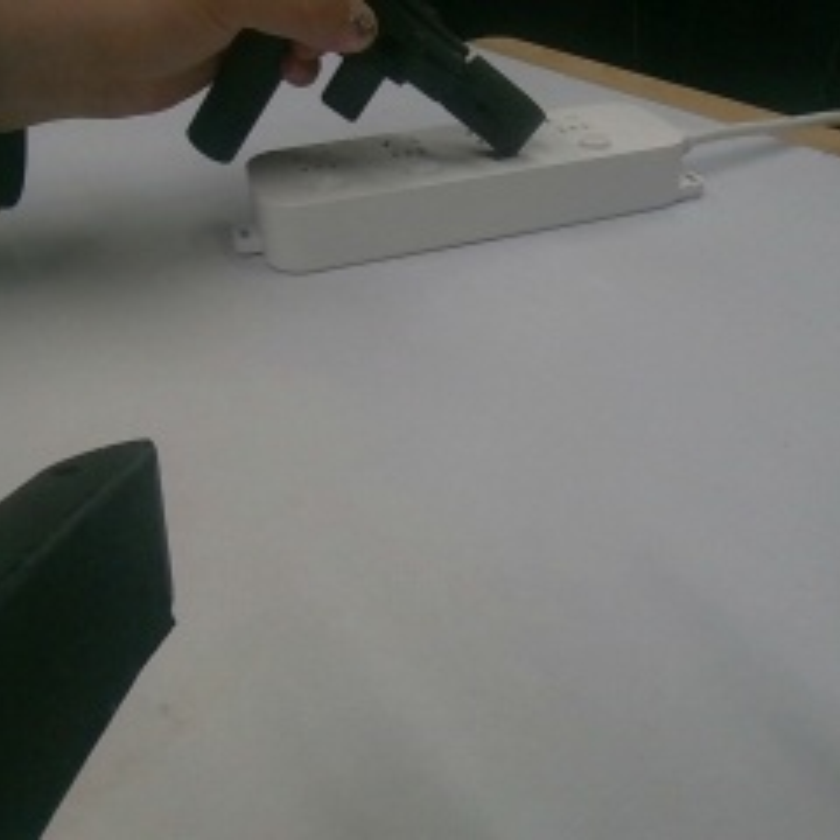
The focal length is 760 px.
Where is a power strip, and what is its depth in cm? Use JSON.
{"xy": [365, 201], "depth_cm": 31.5}
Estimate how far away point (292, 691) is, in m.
0.17
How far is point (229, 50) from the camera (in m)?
0.31
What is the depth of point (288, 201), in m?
0.31
